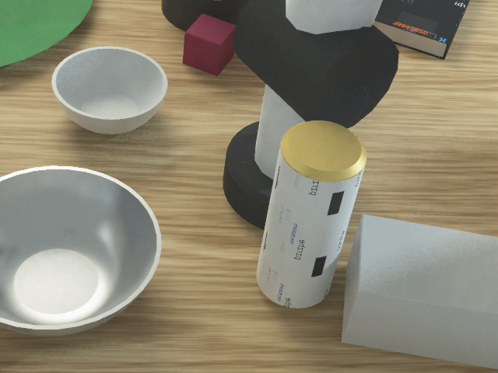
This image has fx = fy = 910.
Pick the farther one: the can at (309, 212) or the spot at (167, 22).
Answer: The spot at (167, 22).
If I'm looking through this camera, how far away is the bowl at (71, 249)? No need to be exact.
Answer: About 638 millimetres.
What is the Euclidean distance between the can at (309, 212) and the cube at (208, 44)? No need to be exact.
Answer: About 270 millimetres.
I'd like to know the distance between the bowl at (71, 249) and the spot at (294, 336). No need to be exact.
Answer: About 167 millimetres.
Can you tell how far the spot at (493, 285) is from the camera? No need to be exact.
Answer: About 588 millimetres.
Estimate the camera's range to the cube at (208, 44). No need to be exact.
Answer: About 776 millimetres.
